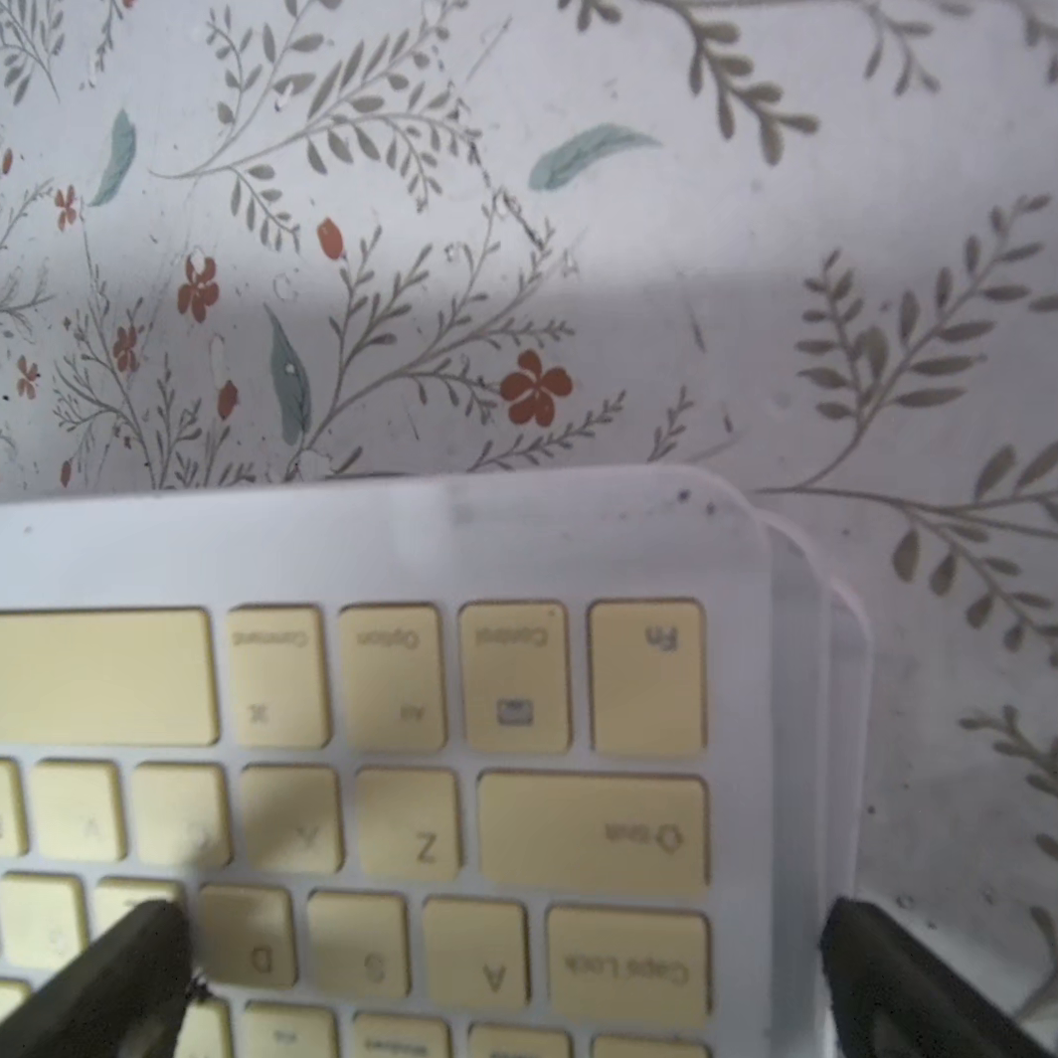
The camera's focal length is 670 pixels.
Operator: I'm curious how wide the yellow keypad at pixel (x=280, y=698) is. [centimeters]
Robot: about 1.4 cm
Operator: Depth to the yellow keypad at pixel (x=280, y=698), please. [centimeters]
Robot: about 9.1 cm
